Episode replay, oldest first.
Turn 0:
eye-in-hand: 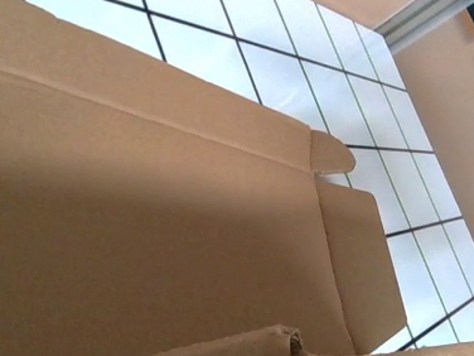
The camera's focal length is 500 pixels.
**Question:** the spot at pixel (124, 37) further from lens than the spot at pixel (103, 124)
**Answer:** Yes

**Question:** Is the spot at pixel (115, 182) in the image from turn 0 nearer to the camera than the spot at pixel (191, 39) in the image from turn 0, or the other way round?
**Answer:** The spot at pixel (115, 182) in the image from turn 0

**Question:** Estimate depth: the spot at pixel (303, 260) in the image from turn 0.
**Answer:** About 38 centimetres

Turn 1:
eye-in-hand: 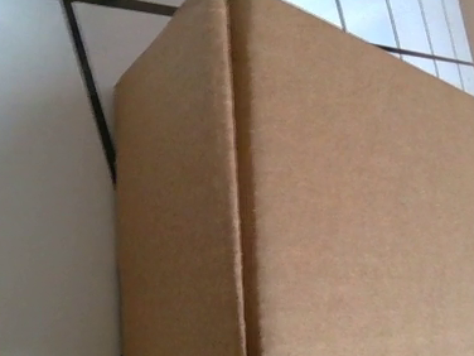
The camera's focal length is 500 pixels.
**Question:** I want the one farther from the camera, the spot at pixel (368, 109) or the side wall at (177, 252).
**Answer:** The spot at pixel (368, 109)

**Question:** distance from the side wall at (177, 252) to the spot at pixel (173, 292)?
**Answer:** About 1 centimetre

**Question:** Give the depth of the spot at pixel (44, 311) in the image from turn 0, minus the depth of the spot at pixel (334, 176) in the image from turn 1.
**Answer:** 10 centimetres

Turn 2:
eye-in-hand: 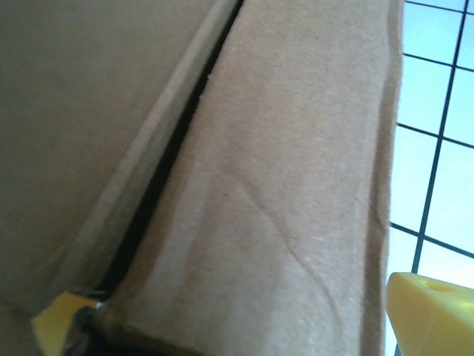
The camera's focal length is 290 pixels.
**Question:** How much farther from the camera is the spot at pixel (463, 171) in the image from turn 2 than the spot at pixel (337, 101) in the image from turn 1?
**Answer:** 12 centimetres

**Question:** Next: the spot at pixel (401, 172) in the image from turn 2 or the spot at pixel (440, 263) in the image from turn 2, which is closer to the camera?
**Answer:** The spot at pixel (440, 263) in the image from turn 2

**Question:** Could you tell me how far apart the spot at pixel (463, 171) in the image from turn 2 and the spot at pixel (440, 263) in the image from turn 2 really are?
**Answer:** About 9 centimetres

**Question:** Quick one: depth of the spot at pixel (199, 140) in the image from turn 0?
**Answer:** About 35 centimetres

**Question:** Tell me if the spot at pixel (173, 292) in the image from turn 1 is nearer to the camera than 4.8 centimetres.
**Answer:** No

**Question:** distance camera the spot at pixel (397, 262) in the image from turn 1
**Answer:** About 12 centimetres

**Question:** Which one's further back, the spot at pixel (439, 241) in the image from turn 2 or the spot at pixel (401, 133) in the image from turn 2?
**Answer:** The spot at pixel (401, 133) in the image from turn 2

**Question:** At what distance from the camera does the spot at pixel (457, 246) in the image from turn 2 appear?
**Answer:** About 21 centimetres

